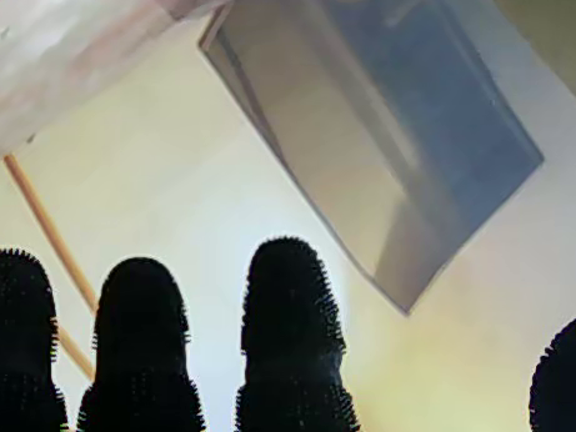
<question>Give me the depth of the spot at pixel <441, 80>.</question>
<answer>91.5 cm</answer>
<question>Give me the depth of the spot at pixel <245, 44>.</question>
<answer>74.2 cm</answer>
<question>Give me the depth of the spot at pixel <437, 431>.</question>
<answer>77.2 cm</answer>
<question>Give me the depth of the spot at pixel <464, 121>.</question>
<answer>92.6 cm</answer>
